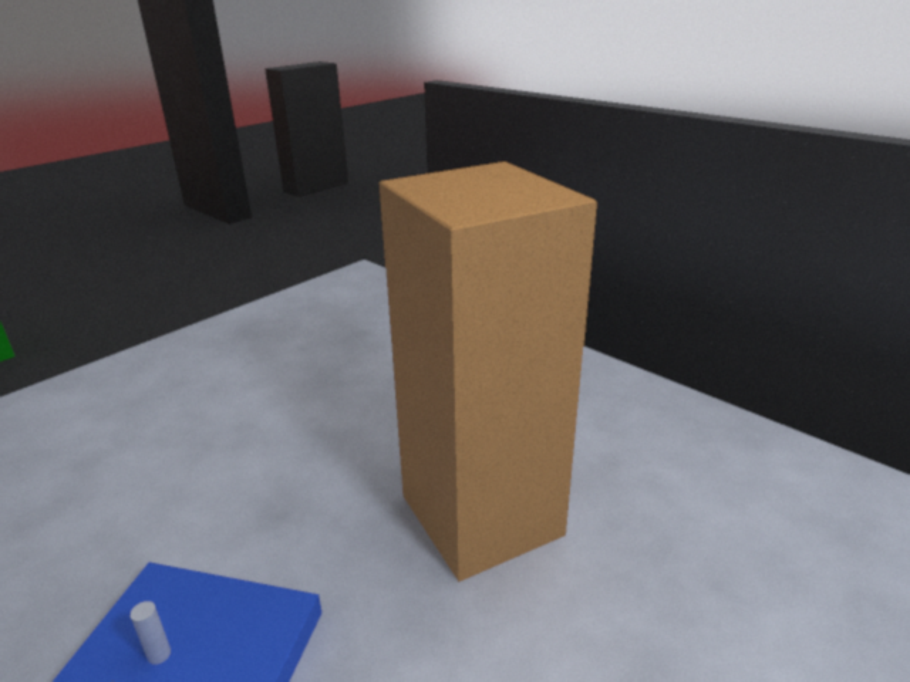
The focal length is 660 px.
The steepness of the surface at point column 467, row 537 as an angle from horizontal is 90 degrees.
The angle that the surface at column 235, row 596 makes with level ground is 0 degrees.
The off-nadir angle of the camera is 60 degrees.
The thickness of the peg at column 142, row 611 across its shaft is 10 mm.
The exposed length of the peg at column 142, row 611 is 29 mm.
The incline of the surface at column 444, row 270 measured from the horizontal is 90 degrees.
